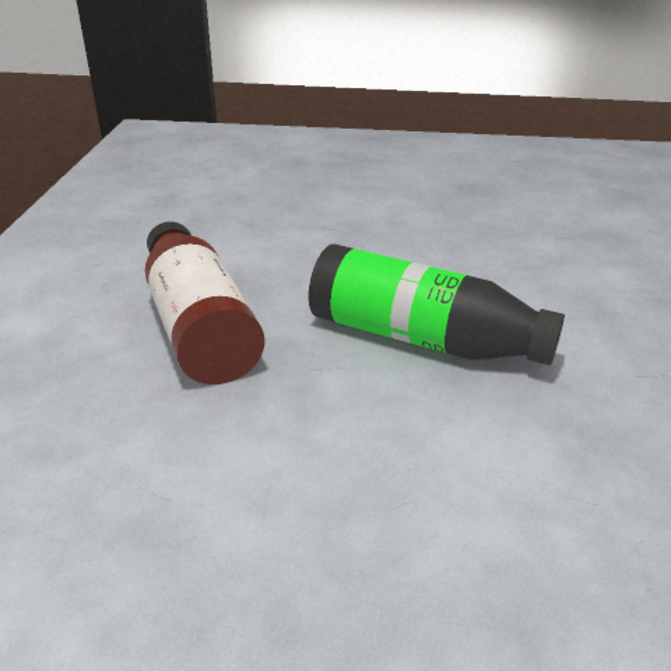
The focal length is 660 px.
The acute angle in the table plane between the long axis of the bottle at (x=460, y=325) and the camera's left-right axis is 27 degrees.
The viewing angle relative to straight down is 57 degrees.
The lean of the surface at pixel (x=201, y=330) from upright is 0 degrees.
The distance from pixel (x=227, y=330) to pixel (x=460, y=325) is 13 cm.
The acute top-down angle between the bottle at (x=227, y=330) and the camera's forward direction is 23 degrees.
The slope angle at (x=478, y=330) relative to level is 74 degrees.
